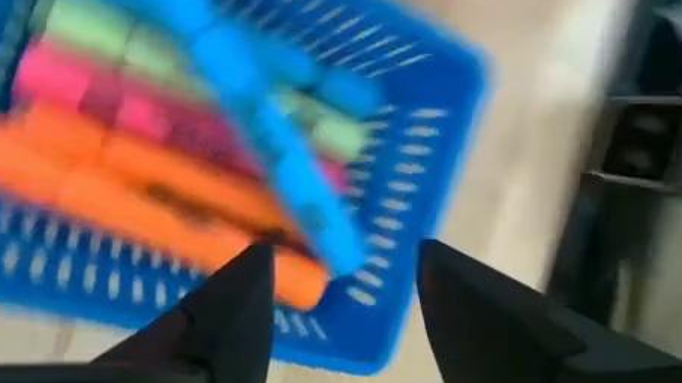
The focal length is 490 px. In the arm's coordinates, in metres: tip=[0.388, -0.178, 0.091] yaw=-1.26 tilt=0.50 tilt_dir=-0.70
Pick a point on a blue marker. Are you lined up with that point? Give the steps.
Blue marker: pixel (248, 108)
Where the gripper would land: (251, 213)
Error right in the picture ≈ -0.004 m
Error up in the picture ≈ 0.035 m
Picture right, in the arm's axes = (cos(yaw), sin(yaw)) = (cos(-1.26), sin(-1.26)) = (0.306, -0.952)
Picture up, in the arm's axes = (-sin(yaw), cos(yaw)) = (0.952, 0.306)
Move = error right · picture right + error up · picture up = -0.004 · (0.306, -0.952) + 0.035 · (0.952, 0.306) = (0.032, 0.015) m
Goal = tip + move = (0.388, -0.178) + (0.032, 0.015) = (0.420, -0.163) m
Distance to move = √(0.032² + 0.015²) = 0.035 m
Lined up (within 0.02 m)? 0.035 ≥ 0.02, so no
